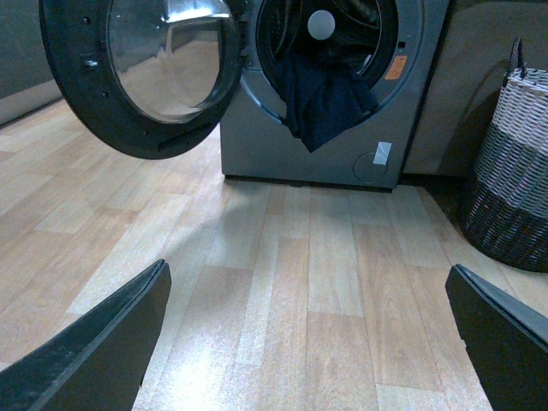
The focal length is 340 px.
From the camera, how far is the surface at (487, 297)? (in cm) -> 8.4 cm
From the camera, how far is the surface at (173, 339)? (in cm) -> 68.5 cm
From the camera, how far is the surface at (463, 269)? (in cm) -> 9.4 cm
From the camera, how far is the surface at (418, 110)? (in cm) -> 101.3 cm
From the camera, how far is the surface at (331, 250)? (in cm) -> 94.9 cm
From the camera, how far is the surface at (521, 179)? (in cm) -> 84.2 cm
